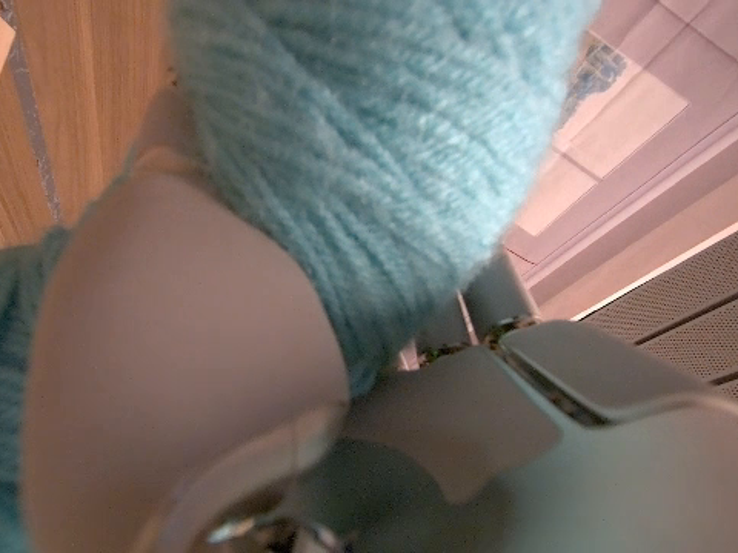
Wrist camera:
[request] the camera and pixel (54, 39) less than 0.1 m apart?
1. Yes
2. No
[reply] 2
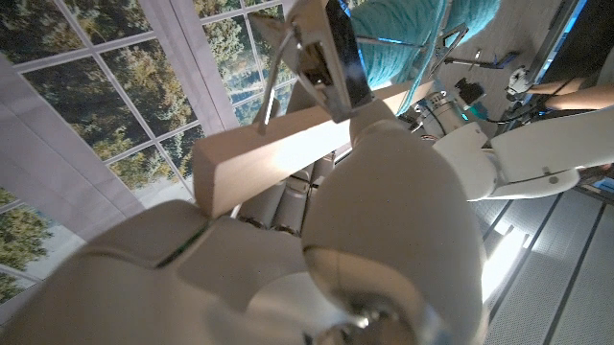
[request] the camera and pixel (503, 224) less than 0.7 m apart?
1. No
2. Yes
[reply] 1
